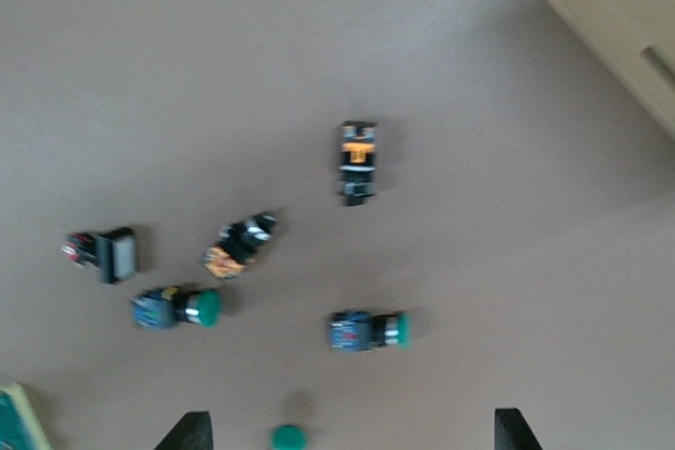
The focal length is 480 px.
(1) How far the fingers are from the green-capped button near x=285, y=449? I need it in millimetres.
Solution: 412 mm
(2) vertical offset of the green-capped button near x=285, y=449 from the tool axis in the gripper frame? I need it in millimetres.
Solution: down 208 mm
